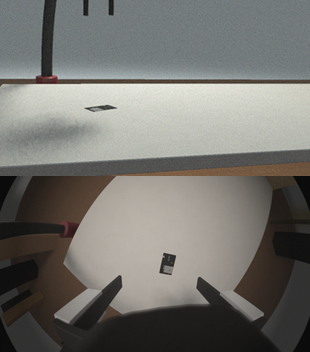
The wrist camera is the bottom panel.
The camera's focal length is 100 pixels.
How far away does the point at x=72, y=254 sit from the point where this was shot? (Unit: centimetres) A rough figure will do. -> About 39 cm
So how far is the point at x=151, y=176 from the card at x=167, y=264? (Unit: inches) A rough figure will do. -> About 16 in
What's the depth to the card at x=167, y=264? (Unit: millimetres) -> About 409 mm
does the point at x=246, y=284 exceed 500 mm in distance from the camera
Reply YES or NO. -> YES
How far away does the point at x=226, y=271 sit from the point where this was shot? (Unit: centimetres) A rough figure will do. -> About 42 cm
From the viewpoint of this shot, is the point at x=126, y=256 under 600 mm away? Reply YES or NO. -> YES
